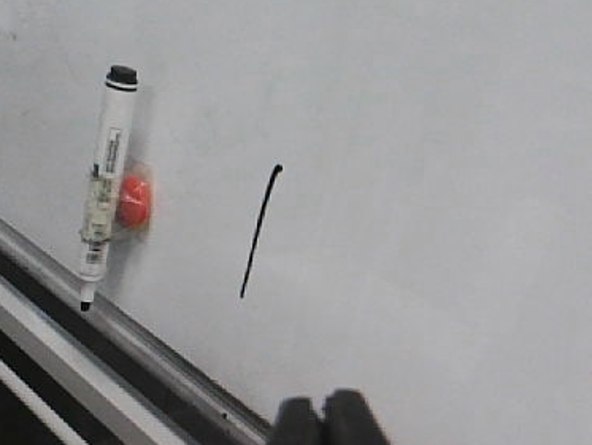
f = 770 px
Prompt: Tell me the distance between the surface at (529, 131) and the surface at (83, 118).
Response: They're about 27.0 centimeters apart.

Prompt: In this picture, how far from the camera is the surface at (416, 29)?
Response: Around 28.7 centimeters.

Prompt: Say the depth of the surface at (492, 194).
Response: 27.4 centimeters.

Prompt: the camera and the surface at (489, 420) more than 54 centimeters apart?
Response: no

